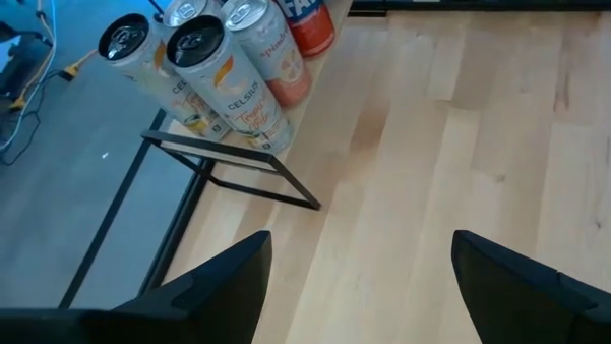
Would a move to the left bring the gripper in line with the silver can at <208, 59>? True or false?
true

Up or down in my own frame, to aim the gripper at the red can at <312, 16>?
up

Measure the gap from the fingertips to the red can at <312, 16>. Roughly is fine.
approx. 346 mm

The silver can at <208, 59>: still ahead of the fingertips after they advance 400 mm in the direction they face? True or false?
false

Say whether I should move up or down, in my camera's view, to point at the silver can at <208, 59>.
up

